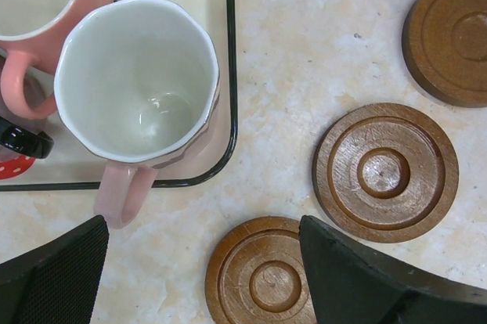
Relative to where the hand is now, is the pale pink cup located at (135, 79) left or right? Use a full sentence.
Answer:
Relative to the end effector, the pale pink cup falls on the left.
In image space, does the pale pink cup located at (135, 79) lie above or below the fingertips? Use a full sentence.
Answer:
The pale pink cup located at (135, 79) appears above the fingertips in the photo.
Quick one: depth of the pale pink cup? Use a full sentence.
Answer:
The distance between the lens and the pale pink cup is 9.2 inches.
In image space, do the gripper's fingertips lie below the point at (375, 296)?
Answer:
No.
